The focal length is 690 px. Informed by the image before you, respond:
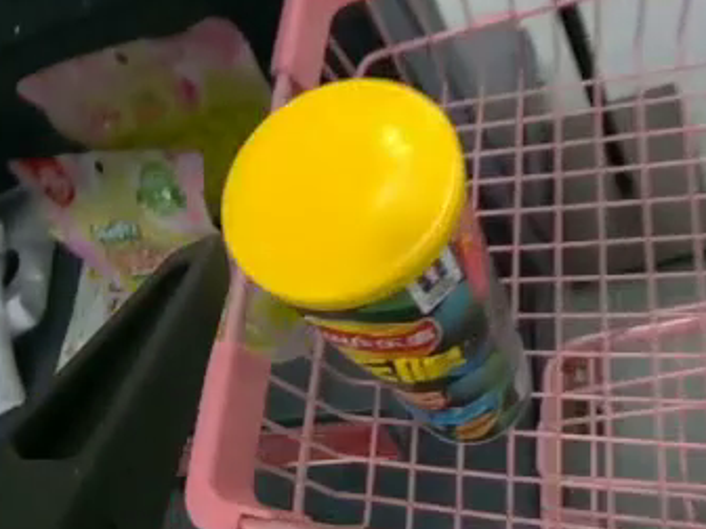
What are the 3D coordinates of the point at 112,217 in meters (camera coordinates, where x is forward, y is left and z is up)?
(0.466, 0.154, 0.029)

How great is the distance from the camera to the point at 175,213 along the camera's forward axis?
1.389 ft

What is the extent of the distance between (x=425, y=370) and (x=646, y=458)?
67.5cm

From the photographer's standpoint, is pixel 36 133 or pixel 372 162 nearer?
pixel 372 162

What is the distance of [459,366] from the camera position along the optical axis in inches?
9.76

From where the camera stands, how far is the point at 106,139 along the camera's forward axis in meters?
0.529

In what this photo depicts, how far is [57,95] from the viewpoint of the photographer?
0.510 m

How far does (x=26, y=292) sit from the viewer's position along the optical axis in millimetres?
716

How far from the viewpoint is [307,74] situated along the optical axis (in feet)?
1.237

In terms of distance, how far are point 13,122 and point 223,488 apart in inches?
21.85

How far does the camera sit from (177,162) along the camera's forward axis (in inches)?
16.18

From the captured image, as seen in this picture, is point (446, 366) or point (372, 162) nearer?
point (372, 162)

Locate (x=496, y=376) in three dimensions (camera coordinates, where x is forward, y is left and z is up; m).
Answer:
(0.286, -0.061, -0.048)

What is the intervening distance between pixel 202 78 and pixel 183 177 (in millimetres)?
95

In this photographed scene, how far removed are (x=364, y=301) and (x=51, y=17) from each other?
0.519 meters

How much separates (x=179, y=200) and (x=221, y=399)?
16.5 cm

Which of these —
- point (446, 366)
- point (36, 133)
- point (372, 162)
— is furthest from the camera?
point (36, 133)

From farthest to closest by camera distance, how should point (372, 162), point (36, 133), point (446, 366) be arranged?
point (36, 133) → point (446, 366) → point (372, 162)

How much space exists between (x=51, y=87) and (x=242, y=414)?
323 mm

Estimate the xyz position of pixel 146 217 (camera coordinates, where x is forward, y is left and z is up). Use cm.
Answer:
(44.3, 12.6, 2.8)

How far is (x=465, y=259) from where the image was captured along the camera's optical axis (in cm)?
20.1

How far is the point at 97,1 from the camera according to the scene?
1.839 feet
